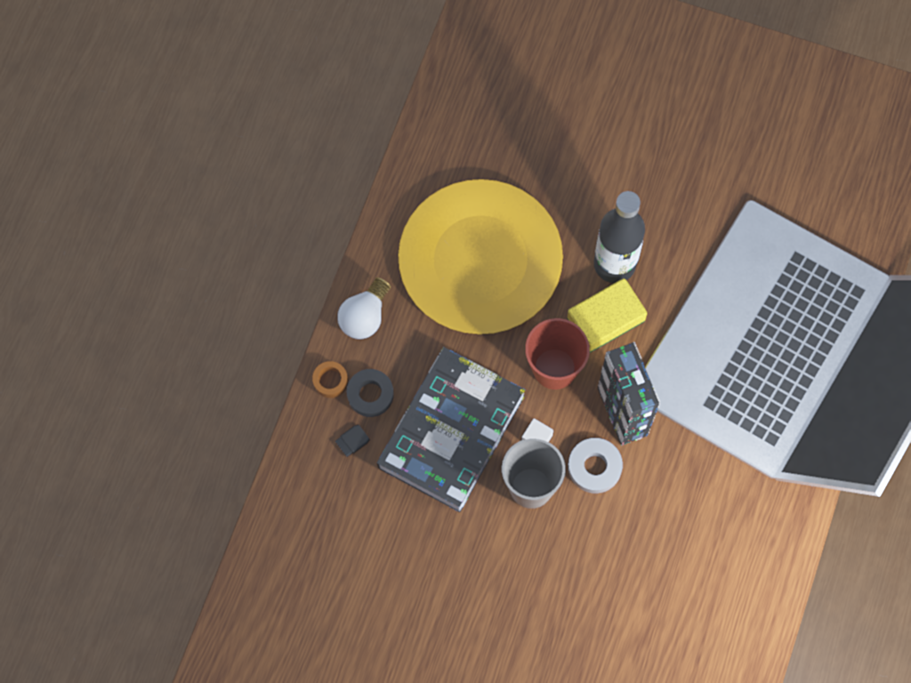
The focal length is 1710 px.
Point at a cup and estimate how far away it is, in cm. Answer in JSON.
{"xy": [557, 352], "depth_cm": 237.0}
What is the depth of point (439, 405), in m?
2.318
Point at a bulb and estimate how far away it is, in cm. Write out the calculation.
Position in the image: (363, 310)
Endpoints: (344, 331), (390, 286)
Apparent size = √((390 − 344)² + (331 − 286)²) = 64 px
Actual size ≈ 9.3 cm
Distance from the camera = focal length × actual size / apparent size = 1710 × 9.3 / 64 = 248.5 cm
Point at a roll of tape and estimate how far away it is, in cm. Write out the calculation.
Position in the image: (324, 369)
Endpoints: (324, 363), (336, 397)
Apparent size = √((336 − 324)² + (397 − 363)²) = 36 px
Actual size ≈ 5.2 cm
Distance from the camera = focal length × actual size / apparent size = 1710 × 5.2 / 36 = 247.0 cm
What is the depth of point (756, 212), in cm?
241.8
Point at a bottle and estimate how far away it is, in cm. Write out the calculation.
Position in the image: (619, 239)
Endpoints: (598, 232), (641, 241)
Apparent size = √((641 − 598)² + (241 − 232)²) = 44 px
Actual size ≈ 5.8 cm
Distance from the camera = focal length × actual size / apparent size = 1710 × 5.8 / 44 = 225.4 cm
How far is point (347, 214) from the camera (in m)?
3.117
